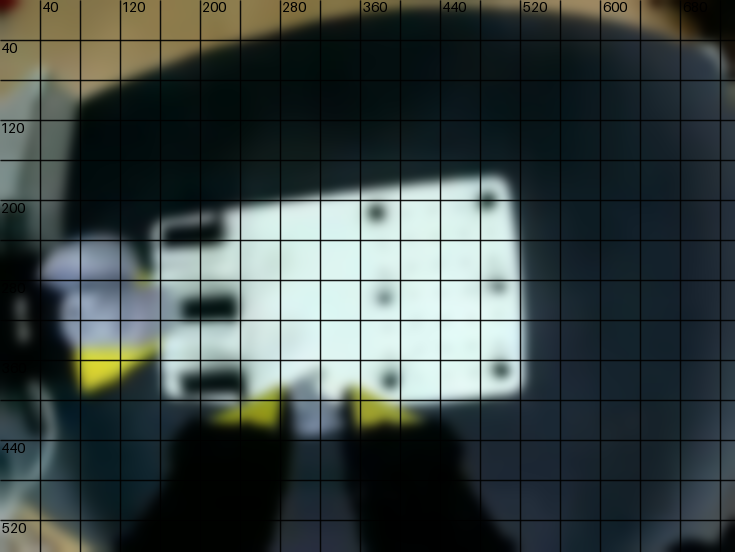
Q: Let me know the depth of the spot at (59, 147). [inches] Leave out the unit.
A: 11.5
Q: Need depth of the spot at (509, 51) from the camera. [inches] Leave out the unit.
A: 9.9
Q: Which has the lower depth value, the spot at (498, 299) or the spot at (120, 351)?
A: spot at (120, 351)
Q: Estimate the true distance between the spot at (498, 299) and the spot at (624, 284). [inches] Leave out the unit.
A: 4.7
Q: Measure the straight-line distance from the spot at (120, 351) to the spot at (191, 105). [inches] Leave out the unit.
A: 10.7
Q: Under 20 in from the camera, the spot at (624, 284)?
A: yes
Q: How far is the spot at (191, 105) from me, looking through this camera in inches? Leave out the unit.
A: 11.4
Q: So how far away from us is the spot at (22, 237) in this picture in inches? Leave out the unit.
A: 9.4
